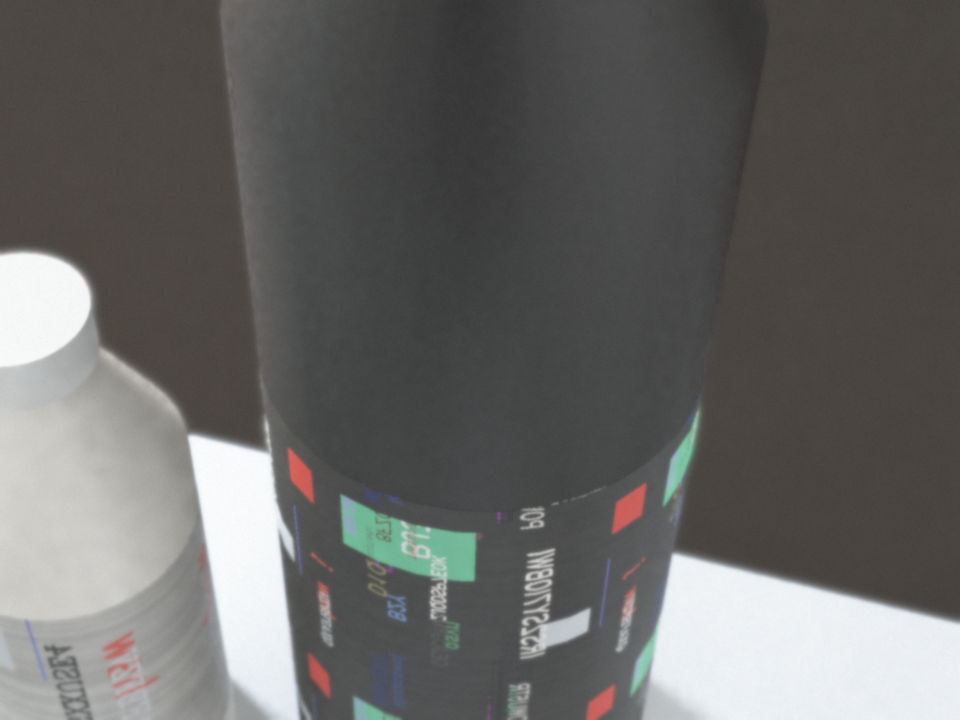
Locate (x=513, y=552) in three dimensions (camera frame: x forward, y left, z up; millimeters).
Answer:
(311, -6, -35)

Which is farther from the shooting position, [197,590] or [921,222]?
[921,222]

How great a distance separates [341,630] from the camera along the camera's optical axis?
34.8cm

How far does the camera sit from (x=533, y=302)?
26.2cm

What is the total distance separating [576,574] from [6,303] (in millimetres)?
122

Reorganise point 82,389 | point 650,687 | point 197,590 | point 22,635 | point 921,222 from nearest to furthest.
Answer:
point 82,389 < point 22,635 < point 197,590 < point 650,687 < point 921,222

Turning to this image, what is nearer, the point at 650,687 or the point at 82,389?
the point at 82,389

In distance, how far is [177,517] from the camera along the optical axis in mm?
359

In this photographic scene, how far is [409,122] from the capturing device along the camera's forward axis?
24.1 cm

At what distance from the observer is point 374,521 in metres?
0.31

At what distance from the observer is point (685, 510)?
3.437 ft

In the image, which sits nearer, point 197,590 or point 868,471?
point 197,590

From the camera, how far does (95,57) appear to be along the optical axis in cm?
90.8

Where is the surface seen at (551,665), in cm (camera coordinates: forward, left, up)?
(34.4, -1.5, -6.2)

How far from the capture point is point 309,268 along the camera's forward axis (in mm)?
271

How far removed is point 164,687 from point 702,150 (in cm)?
20.2

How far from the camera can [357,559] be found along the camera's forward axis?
32.4 centimetres

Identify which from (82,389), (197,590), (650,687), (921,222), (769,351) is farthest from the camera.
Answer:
(769,351)

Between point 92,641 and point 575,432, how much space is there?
0.437 ft

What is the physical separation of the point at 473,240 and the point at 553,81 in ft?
0.09

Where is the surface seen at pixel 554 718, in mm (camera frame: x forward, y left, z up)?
(361, -16, -77)

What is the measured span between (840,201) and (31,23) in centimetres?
43.5
